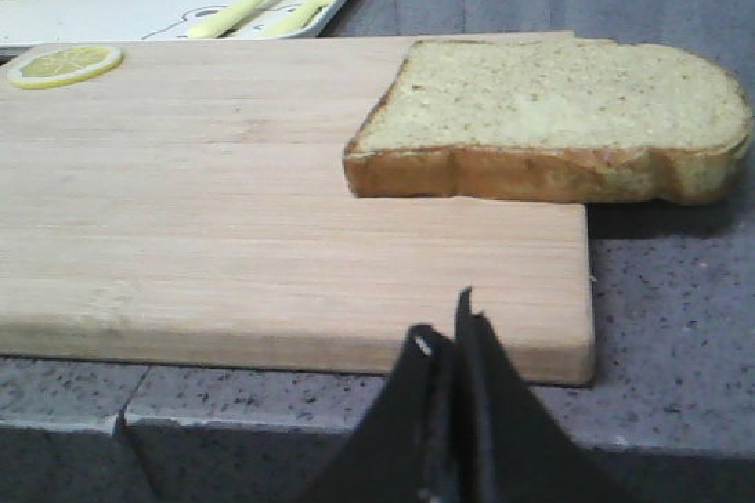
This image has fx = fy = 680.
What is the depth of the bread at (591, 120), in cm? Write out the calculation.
Real span ≈ 14.0 cm
Opposite edges: (369, 113), (751, 126)
Span in the image = √((751 − 369)² + (126 − 113)²) = 382 px
Depth = focal length × real span / span in the image = 680 × 14.0 / 382 = 24.9 cm
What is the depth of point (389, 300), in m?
0.20
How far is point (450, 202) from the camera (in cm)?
24.3
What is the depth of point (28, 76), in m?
0.37
